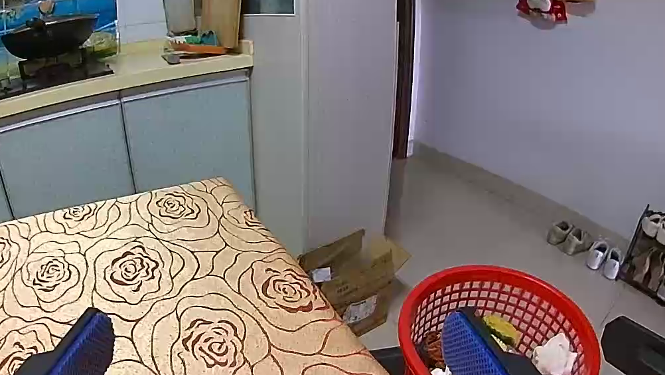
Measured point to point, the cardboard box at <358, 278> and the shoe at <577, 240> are 1170 millimeters apart.
